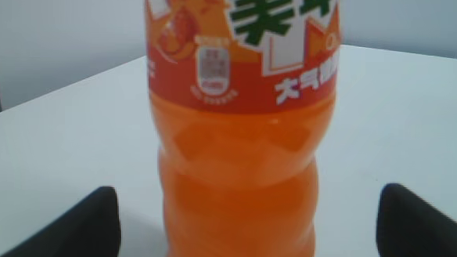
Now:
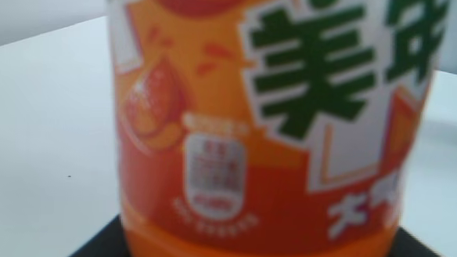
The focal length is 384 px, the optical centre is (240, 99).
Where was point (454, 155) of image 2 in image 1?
out of view
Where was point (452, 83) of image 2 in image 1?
out of view
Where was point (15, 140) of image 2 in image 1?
[123, 204]
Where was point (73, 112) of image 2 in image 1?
hidden
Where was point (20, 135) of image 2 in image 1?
[129, 198]
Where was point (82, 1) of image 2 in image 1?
hidden
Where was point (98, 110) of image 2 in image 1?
hidden
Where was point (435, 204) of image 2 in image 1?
out of view
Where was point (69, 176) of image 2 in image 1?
hidden
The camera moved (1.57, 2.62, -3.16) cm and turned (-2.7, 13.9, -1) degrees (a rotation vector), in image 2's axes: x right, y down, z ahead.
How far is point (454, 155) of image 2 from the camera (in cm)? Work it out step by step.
Match in image 1: out of view, so can't triangulate
Estimated depth ≈ 31.7 cm
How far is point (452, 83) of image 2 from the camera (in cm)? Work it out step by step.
Match in image 1: out of view, so can't triangulate
Estimated depth ≈ 48.7 cm
